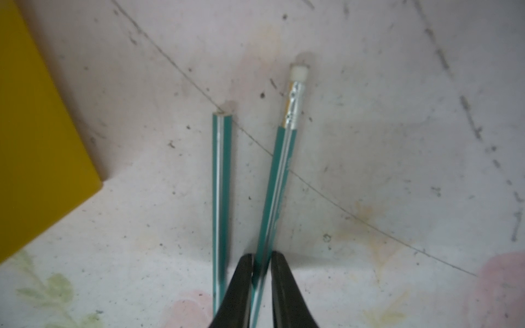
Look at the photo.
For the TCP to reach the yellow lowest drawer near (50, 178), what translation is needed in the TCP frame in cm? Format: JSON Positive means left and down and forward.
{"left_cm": 6.9, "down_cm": -5.6, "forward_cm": -1.2}
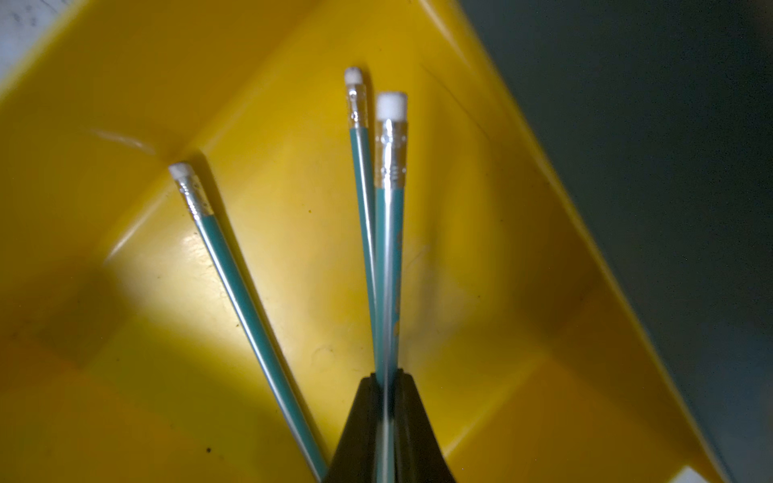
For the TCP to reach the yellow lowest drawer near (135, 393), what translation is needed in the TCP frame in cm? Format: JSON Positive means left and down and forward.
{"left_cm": 10.3, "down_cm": 1.6, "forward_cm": 0.9}
